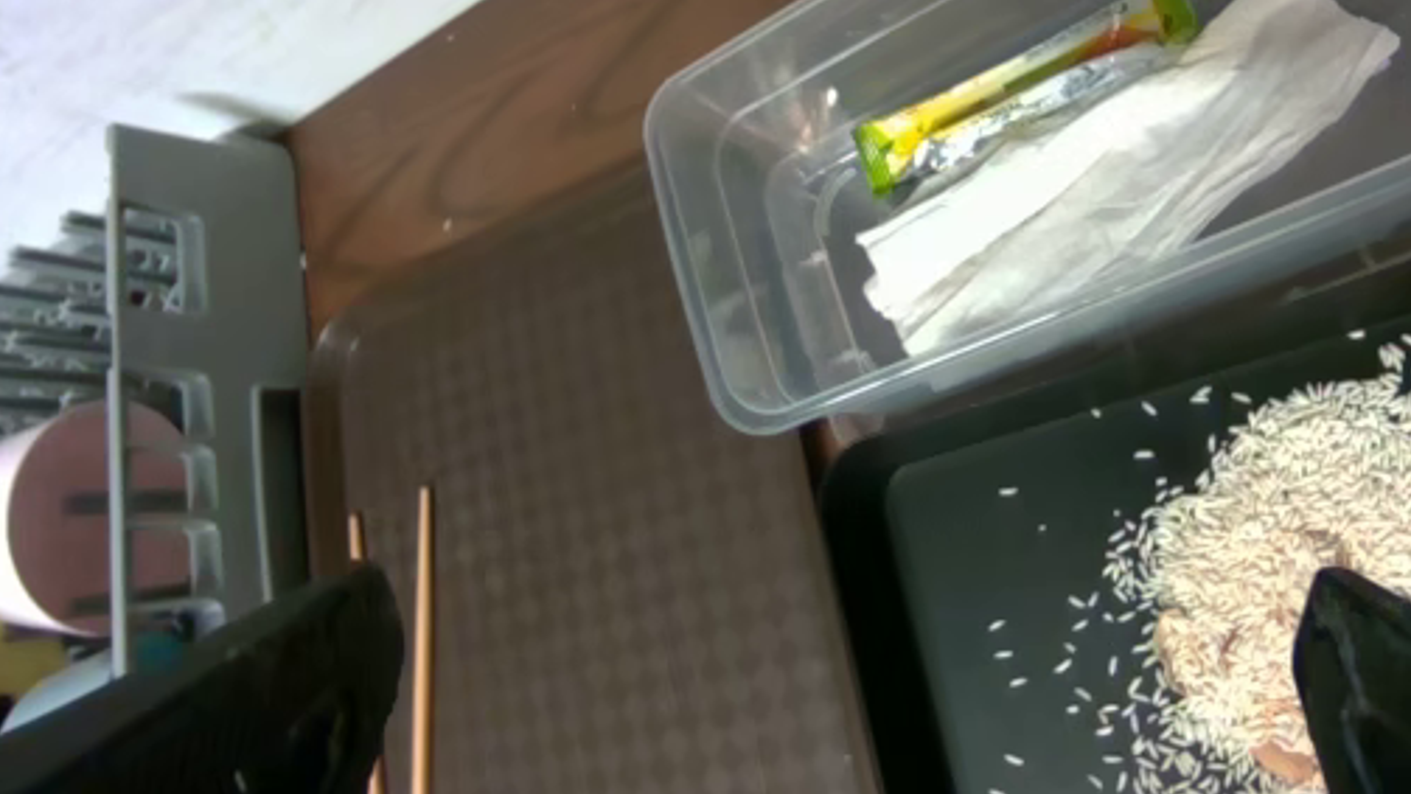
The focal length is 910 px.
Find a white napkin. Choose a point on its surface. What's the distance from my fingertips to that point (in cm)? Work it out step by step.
Where the fingertips would meet: pixel (835, 647), depth ≈ 9.5 cm
White napkin: pixel (1089, 200), depth ≈ 34.1 cm
Forward = object depth − fingertip depth = 34.1 − 9.5 = 24.6 cm
Right of the fingertips ≈ 9.5 cm
Down from the fingertips ≈ -7.7 cm
Straight-line distance = √(forward² + right² + down²) = √(24.6² + 9.5² + (-7.7)²) = 27.5 cm
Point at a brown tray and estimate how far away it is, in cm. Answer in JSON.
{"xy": [640, 669], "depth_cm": 40.0}
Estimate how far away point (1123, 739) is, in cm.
31.7
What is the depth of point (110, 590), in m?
0.438
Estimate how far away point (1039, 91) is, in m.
0.339
